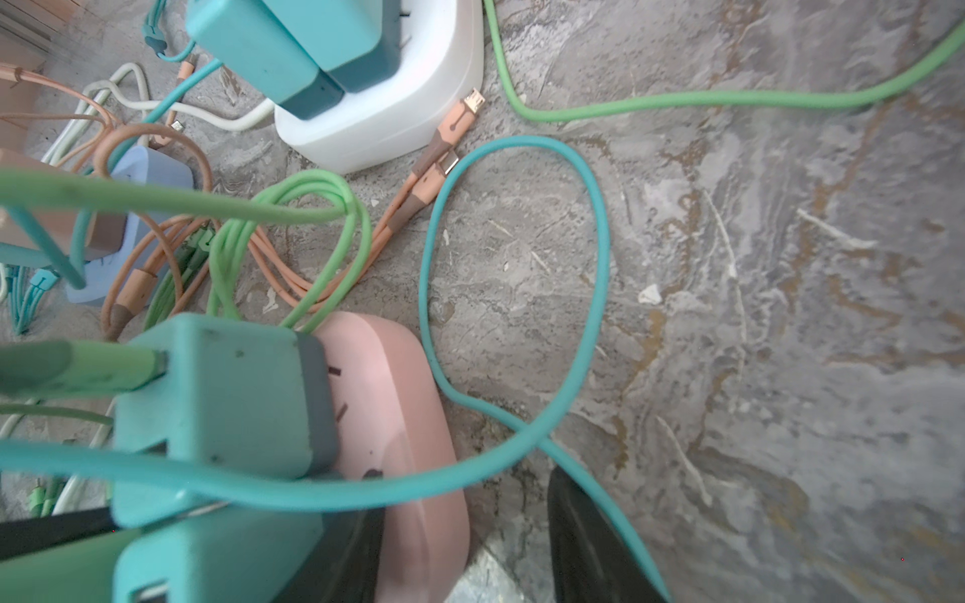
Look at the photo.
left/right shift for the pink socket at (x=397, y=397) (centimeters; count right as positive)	-1.7
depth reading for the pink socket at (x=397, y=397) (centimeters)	10.0
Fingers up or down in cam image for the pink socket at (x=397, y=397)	up
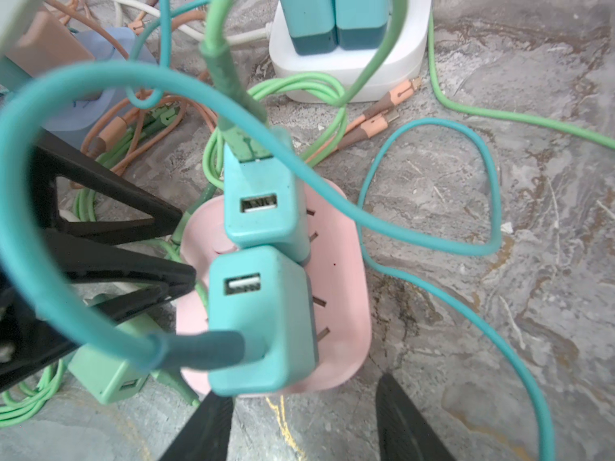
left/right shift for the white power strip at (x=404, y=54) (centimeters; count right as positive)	6.1
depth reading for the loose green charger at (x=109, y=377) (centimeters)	14.0
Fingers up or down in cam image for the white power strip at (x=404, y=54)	up
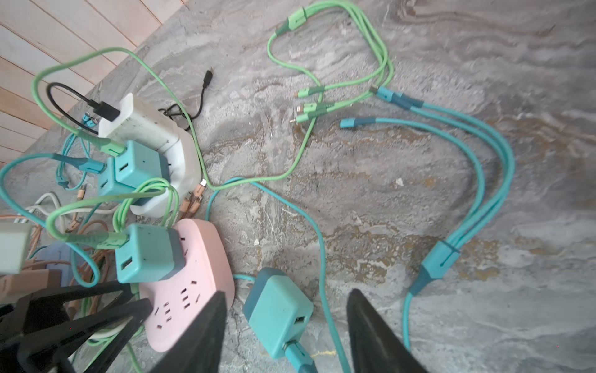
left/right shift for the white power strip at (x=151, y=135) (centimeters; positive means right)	-14.4
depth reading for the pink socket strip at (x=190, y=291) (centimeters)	19.0
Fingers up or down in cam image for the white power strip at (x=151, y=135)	up
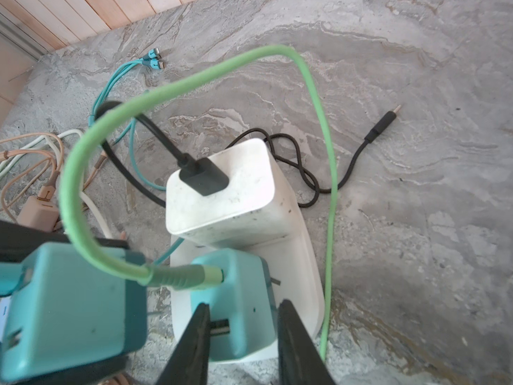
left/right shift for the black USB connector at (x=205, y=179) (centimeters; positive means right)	-1.2
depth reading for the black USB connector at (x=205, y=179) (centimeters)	9.6
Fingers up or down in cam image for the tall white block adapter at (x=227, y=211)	up
